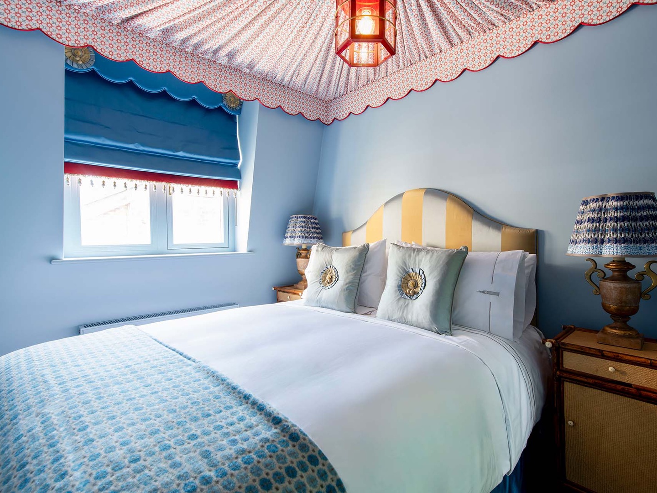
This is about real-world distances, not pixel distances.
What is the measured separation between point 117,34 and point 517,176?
2616 mm

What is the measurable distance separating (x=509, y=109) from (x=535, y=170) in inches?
17.2

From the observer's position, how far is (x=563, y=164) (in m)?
1.88

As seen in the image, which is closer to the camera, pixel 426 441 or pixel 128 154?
pixel 426 441

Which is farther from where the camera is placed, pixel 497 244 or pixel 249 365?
pixel 497 244

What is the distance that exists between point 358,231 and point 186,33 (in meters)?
1.83

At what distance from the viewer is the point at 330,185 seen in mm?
3327

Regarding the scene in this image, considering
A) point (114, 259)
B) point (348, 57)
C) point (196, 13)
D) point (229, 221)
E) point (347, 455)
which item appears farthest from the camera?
point (229, 221)

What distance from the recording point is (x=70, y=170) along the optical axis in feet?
7.74

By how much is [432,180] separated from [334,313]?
123 centimetres

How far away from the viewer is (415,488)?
88 cm

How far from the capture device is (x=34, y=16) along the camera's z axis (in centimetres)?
190

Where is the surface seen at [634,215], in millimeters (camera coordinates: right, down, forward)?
(1212, -123, 1326)

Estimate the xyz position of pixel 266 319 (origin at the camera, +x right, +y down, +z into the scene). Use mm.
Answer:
(-337, 399, 1867)

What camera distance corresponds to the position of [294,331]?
65.0 inches

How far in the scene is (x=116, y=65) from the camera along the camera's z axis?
7.79ft

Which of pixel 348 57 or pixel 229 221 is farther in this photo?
pixel 229 221

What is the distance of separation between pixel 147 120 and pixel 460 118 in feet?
7.52

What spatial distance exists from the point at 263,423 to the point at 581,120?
2.13 metres

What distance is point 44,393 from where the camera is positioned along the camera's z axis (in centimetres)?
107

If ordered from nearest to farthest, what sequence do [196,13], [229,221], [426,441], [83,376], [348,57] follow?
[426,441] < [83,376] < [348,57] < [196,13] < [229,221]

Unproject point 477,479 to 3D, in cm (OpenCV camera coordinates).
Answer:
(47, 73, 107)

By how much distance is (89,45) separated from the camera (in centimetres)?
206
